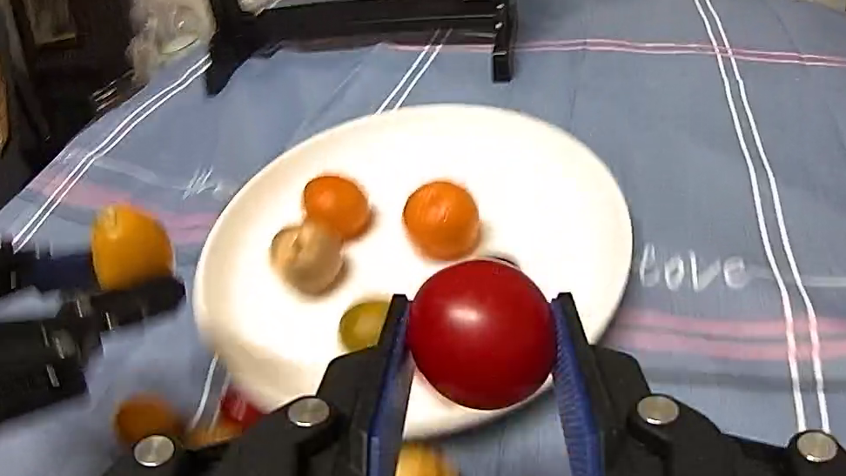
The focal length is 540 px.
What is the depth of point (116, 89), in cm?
127.7
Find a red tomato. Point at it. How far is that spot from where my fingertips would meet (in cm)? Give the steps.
Where the fingertips would meet: pixel (490, 322), depth ≈ 12.9 cm
Red tomato: pixel (482, 334), depth ≈ 9.9 cm
Forward = object depth - fingertip depth = 9.9 - 12.9 = -3.0 cm
Right of the fingertips ≈ -0.2 cm
Down from the fingertips ≈ -0.6 cm
Total distance = √(forward² + right² + down²) = √((-3.0)² + (-0.2)² + (-0.6)²) = 3.1 cm
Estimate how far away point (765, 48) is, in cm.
48.2
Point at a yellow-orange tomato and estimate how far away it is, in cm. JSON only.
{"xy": [130, 247], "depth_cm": 17.1}
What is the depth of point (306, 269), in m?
0.289
